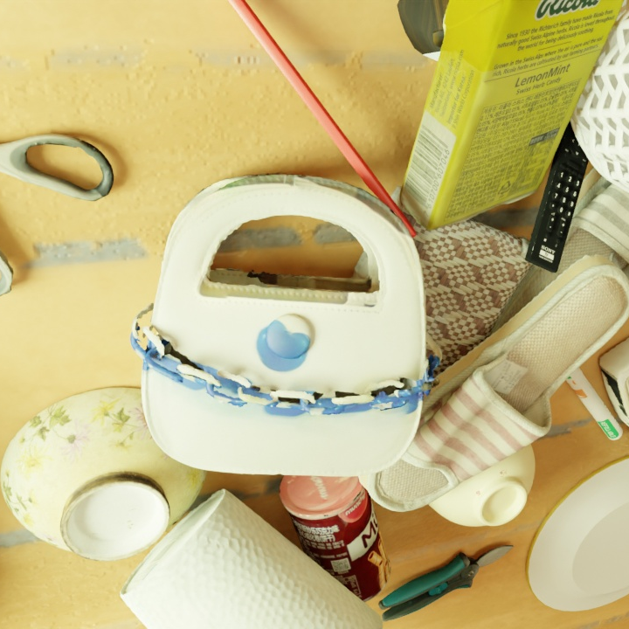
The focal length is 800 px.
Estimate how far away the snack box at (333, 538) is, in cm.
67.6
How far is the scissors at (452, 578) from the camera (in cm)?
81.1
